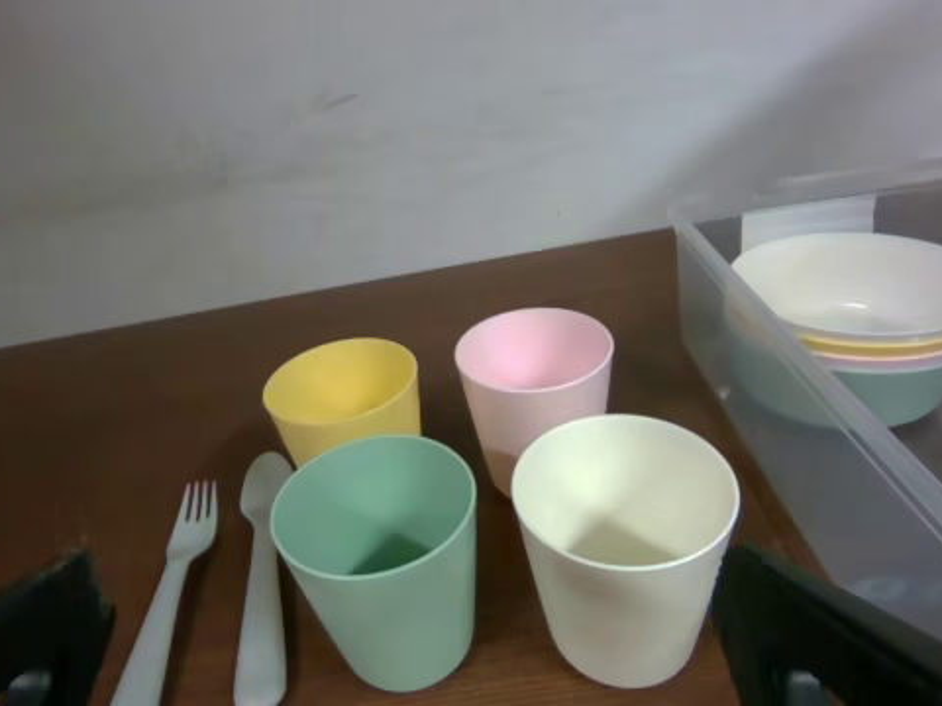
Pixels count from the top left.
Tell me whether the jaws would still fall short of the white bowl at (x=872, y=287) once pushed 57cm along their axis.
no
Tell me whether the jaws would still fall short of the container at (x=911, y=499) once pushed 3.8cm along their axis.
yes
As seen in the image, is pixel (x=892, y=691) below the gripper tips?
Yes.
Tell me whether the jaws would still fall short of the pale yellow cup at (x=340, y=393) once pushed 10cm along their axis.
yes
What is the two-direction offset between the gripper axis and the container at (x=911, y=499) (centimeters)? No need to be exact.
The alignment correction needed for the container at (x=911, y=499) in the gripper's own frame is 15cm to the right and 5cm down.
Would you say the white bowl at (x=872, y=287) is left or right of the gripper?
Going by the photo, right.
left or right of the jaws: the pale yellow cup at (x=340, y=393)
left
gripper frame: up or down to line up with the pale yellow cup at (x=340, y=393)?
You'd move down.
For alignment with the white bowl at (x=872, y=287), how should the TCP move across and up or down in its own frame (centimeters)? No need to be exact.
Move the gripper 26cm to the right and 5cm down.
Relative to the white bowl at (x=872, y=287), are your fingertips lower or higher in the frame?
The fingertips are lower in the frame.
